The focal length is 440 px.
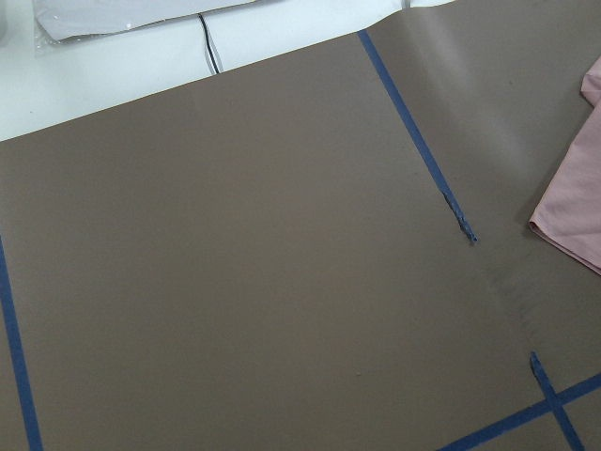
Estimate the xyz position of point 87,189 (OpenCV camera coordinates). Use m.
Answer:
(-0.200, -0.036, 0.409)

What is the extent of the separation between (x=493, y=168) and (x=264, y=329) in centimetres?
26.8

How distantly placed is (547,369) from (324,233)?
0.732 ft

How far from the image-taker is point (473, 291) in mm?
390

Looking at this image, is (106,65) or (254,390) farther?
(106,65)

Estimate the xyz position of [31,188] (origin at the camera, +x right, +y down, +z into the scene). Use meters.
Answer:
(-0.252, -0.037, 0.408)

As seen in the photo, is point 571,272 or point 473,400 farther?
point 571,272

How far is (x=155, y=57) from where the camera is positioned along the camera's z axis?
22.56 inches

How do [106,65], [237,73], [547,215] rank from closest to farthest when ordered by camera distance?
[547,215]
[237,73]
[106,65]

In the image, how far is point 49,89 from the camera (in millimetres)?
554

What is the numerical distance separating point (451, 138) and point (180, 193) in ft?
0.88

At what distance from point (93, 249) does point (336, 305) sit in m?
0.22

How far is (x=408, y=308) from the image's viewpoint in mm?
384

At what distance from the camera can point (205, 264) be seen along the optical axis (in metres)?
0.39

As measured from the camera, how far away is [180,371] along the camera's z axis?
1.194ft

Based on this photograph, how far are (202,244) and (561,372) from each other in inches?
13.00

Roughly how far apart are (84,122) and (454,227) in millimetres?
371

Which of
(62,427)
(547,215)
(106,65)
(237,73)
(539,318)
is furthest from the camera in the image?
(106,65)

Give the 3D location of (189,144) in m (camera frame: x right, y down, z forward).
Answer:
(-0.109, -0.082, 0.425)

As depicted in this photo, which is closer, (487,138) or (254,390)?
(254,390)

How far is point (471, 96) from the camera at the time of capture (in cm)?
45.0

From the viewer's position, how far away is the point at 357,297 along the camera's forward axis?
386mm

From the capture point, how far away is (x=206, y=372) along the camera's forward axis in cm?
36.4
